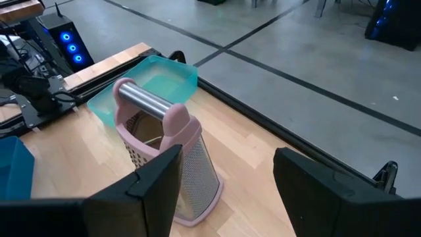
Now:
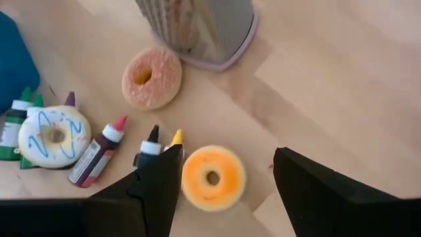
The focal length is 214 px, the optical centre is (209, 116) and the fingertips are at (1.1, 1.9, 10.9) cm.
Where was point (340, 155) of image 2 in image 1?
out of view
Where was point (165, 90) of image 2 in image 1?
out of view
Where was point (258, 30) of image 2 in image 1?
[222, 196]
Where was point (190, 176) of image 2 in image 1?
out of view
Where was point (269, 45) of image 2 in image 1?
[229, 208]
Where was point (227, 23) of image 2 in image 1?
[197, 193]
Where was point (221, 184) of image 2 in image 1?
out of view
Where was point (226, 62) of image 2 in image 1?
[195, 219]
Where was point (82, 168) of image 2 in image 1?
out of view
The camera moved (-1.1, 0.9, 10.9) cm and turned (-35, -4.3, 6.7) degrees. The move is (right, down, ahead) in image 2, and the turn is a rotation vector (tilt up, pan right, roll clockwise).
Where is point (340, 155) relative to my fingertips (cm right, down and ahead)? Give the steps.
In image 1: out of view, so can't triangulate
Depth ≈ 26.2 cm
Right of the camera ≈ 16.2 cm
Down from the camera ≈ 4.8 cm
From the fingertips = (right, down, depth) - fingertips = (16.2, 4.8, 26.2) - (1.1, 1.9, 10.9) = (15.1, 2.9, 15.3) cm
Would the fingertips close on that exact spot? no
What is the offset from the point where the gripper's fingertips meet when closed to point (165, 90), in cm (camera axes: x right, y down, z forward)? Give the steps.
In image 1: out of view, so can't triangulate
Depth ≈ 30.0 cm
Right of the camera = (x - centre x) * depth / focal length = (165 - 209) * 30.0 / 214 = -6.2 cm
Down from the camera = (y - centre y) * depth / focal length = (90 - 116) * 30.0 / 214 = -3.6 cm
From the fingertips = (right, down, depth) - fingertips = (-6.2, -3.6, 30.0) - (1.1, 1.9, 10.9) = (-7.3, -5.5, 19.1) cm
Would the fingertips close on that exact spot? no
